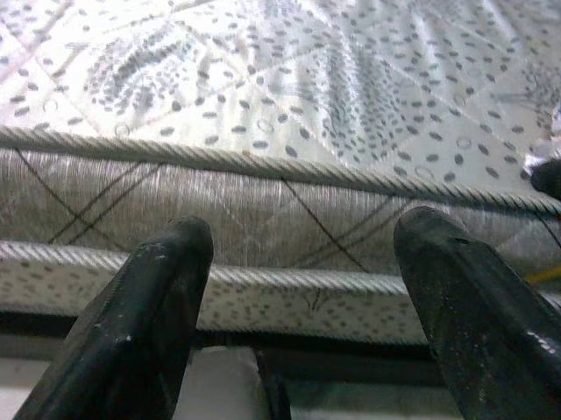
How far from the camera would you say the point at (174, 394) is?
~7.5 cm.
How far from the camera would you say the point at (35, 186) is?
~20.6 cm.
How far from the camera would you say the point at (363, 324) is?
~31.4 cm.
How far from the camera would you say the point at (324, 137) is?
~21.9 cm.
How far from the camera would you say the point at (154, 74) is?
~23.6 cm.
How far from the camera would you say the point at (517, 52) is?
~29.5 cm.
